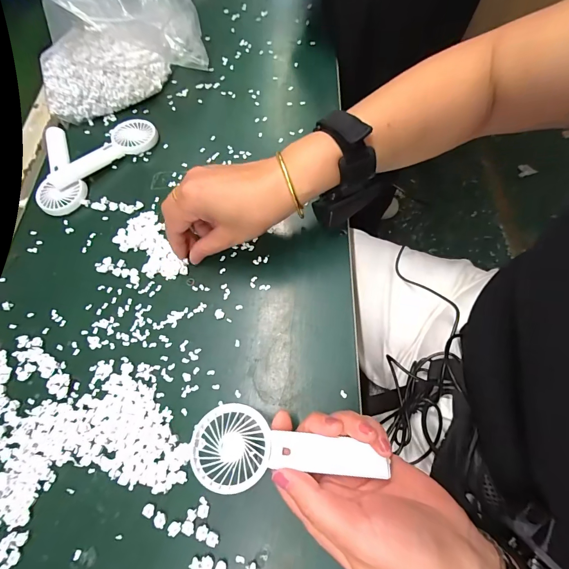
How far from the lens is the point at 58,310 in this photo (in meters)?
0.34

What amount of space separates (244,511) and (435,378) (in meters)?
0.22

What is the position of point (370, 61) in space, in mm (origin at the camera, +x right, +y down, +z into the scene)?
(141, -369, 533)

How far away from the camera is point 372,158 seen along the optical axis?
0.28 meters

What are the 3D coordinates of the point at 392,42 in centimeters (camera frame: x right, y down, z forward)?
(16.7, -37.5, 50.0)

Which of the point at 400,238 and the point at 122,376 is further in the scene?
the point at 400,238

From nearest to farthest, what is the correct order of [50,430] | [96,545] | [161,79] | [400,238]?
[96,545]
[50,430]
[161,79]
[400,238]

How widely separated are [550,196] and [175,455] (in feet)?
4.92

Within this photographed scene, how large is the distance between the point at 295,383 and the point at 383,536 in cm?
13.2

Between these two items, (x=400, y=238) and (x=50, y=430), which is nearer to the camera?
(x=50, y=430)

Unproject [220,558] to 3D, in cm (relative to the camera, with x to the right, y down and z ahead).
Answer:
(-4.9, 21.1, 24.8)

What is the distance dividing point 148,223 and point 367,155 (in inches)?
9.92

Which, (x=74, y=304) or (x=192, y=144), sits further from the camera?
(x=192, y=144)

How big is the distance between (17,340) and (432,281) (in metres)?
0.49

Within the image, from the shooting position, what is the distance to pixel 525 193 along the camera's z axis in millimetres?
1232

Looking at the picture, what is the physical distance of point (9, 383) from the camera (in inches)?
12.32

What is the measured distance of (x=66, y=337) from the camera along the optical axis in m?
0.33

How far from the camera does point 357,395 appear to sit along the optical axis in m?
0.29

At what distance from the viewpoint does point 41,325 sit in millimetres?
337

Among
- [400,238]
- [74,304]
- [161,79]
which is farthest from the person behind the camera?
[400,238]

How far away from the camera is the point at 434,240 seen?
117.7 cm

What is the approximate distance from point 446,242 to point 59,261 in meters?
1.17

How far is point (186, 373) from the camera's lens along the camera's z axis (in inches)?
12.07
